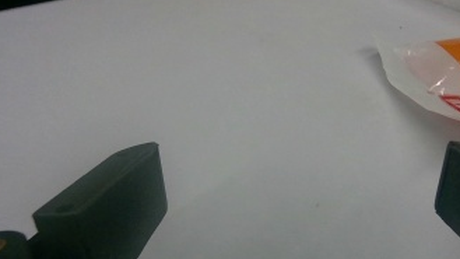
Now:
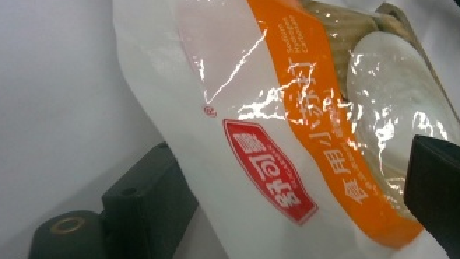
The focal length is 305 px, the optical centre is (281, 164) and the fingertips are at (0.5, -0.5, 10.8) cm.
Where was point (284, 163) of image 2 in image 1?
out of view
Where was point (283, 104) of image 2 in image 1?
out of view
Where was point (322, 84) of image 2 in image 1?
out of view
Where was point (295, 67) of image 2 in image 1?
out of view
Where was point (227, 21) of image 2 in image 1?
[432, 58]
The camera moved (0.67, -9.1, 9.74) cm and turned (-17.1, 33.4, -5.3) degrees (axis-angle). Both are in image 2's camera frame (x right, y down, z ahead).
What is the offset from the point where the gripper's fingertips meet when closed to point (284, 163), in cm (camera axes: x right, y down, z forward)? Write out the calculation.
Match in image 1: out of view, so can't triangulate
Depth ≈ 10.9 cm
Right of the camera = (x − centre x) × depth ÷ focal length = (284 − 281) × 10.9 ÷ 305 = 0.1 cm
Down from the camera = (y − centre y) × depth ÷ focal length = (163 − 164) × 10.9 ÷ 305 = 0.0 cm
Offset = (right, down, depth) − fingertips = (0.1, 0.0, 10.9) − (0.5, -0.5, 10.8) = (-0.4, 0.5, 0.1) cm
Would the fingertips close on that exact spot? yes
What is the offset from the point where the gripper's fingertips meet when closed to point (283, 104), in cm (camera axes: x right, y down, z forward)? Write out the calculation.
Match in image 1: out of view, so can't triangulate
Depth ≈ 12.2 cm
Right of the camera = (x − centre x) × depth ÷ focal length = (283 − 281) × 12.2 ÷ 305 = 0.1 cm
Down from the camera = (y − centre y) × depth ÷ focal length = (104 − 164) × 12.2 ÷ 305 = -2.4 cm
Offset = (right, down, depth) − fingertips = (0.1, -2.4, 12.2) − (0.5, -0.5, 10.8) = (-0.4, -1.9, 1.4) cm
Would the fingertips close on that exact spot? no
